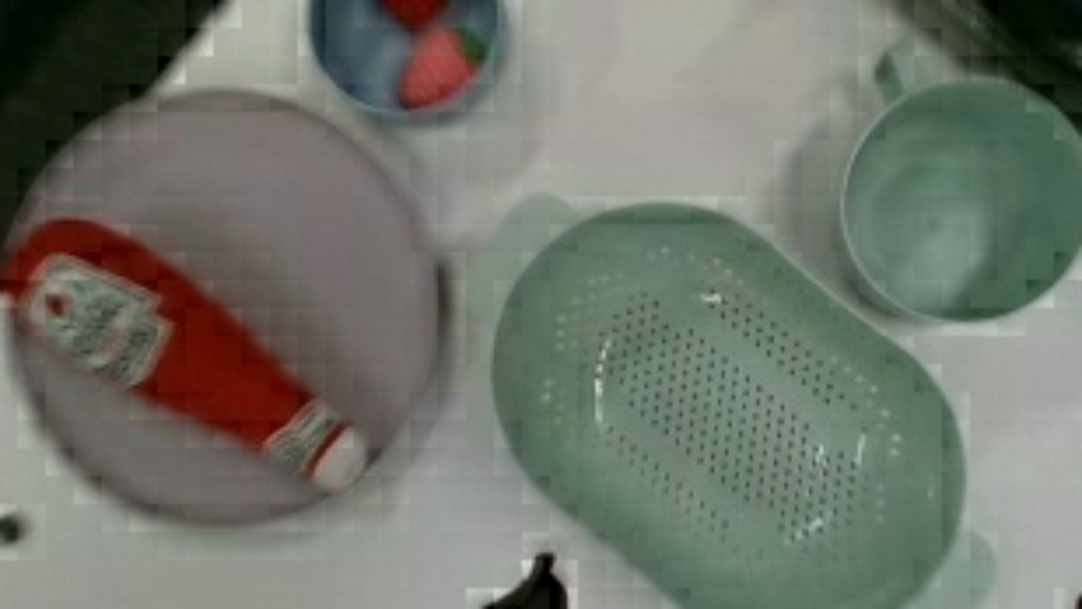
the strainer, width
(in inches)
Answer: 6.7
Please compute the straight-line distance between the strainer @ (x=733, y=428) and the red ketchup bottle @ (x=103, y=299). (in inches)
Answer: 12.3
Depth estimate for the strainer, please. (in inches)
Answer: 21.8
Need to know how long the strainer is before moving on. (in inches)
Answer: 10.2
